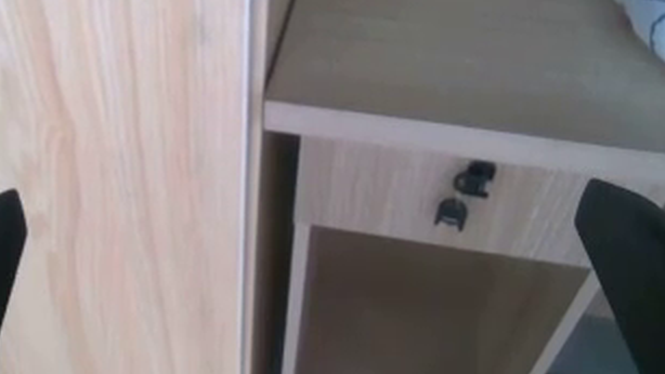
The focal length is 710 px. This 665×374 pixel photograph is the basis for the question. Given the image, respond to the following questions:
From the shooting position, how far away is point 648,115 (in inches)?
23.07

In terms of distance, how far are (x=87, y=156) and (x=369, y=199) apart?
251 mm

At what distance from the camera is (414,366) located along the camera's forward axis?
107.4 cm

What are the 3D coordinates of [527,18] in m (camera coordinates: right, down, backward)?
(0.167, -0.145, -0.666)

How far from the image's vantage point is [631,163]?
0.559m

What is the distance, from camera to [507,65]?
0.613 m

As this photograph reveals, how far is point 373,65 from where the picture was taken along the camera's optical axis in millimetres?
596

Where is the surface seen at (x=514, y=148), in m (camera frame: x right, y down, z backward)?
(0.133, -0.026, -0.559)

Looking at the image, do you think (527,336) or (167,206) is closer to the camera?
(167,206)

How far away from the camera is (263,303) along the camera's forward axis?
78.6 centimetres

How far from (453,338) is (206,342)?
46.4 cm

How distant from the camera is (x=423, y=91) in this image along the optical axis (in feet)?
1.901

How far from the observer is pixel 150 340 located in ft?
2.617

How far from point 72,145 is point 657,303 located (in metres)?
0.564

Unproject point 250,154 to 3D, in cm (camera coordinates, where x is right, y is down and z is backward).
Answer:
(-7.0, -2.5, -59.4)

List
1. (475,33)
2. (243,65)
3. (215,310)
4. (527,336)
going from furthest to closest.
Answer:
(527,336)
(215,310)
(475,33)
(243,65)

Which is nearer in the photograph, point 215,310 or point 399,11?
point 399,11

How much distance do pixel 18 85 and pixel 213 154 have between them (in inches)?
6.74

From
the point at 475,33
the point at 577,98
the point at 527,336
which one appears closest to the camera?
the point at 577,98

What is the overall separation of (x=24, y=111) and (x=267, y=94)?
211 millimetres

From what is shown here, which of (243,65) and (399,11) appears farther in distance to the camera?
(399,11)

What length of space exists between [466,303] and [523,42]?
1.992 feet

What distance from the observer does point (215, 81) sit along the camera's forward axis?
54.6 centimetres
